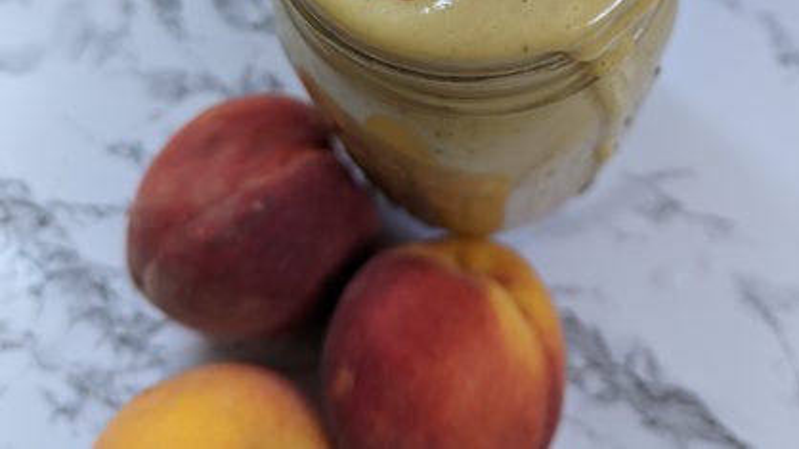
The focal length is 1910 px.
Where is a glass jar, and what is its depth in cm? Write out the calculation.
Pixel: (478, 109)
Opposite edges: (322, 106), (635, 109)
Size in the image = √((635 − 322)² + (109 − 106)²) = 313 px
Actual size ≈ 6.7 cm
Distance from the camera = focal length × actual size ÷ size in the image = 1910 × 6.7 ÷ 313 = 40.9 cm
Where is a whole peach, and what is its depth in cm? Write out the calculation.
Pixel: (247, 218)
Opposite edges: (163, 310), (327, 125)
Size in the image = √((327 − 163)² + (310 − 125)²) = 247 px
Actual size ≈ 5.6 cm
Distance from the camera = focal length × actual size ÷ size in the image = 1910 × 5.6 ÷ 247 = 43.3 cm
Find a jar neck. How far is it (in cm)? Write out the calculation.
Pixel: (473, 79)
Opposite edges: (301, 41), (618, 60)
Size in the image = √((618 − 301)² + (60 − 41)²) = 318 px
Actual size ≈ 6.5 cm
Distance from the camera = focal length × actual size ÷ size in the image = 1910 × 6.5 ÷ 318 = 39.0 cm
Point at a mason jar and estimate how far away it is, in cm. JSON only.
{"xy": [503, 21], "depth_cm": 37.7}
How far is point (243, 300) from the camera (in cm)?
43.2
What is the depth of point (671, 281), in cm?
46.2
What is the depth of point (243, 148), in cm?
44.1
